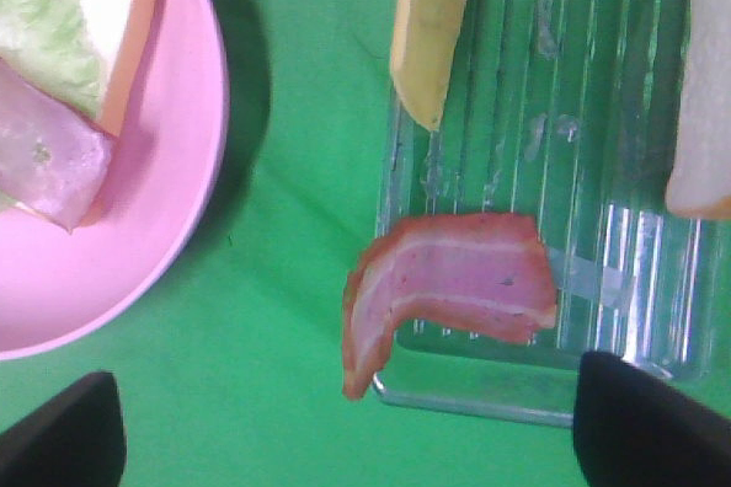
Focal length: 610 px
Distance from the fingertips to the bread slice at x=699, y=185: 156 millimetres.
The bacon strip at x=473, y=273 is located 132 millimetres from the end effector's fingertips.
